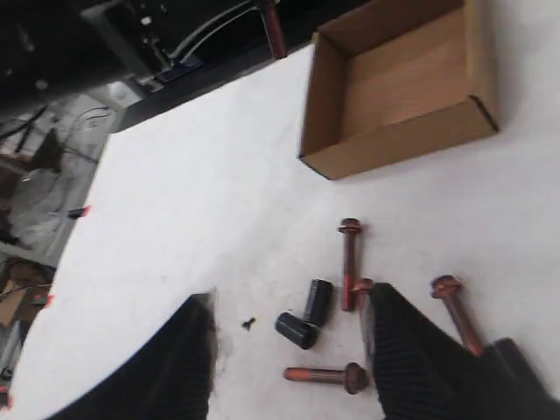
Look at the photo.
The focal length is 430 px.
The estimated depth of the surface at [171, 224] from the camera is 55.0 cm.
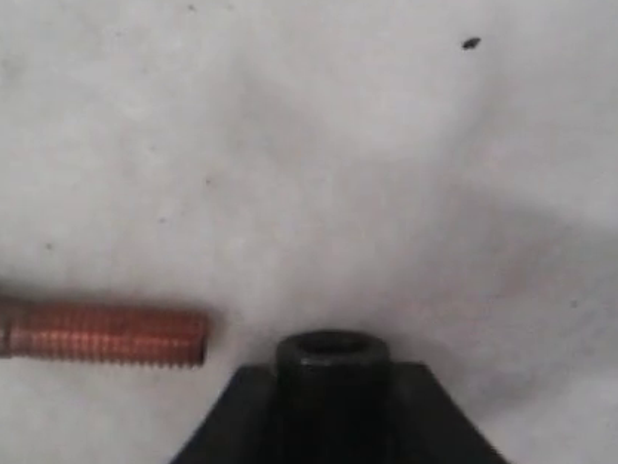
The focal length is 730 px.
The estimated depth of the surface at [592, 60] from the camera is 12.3 cm.
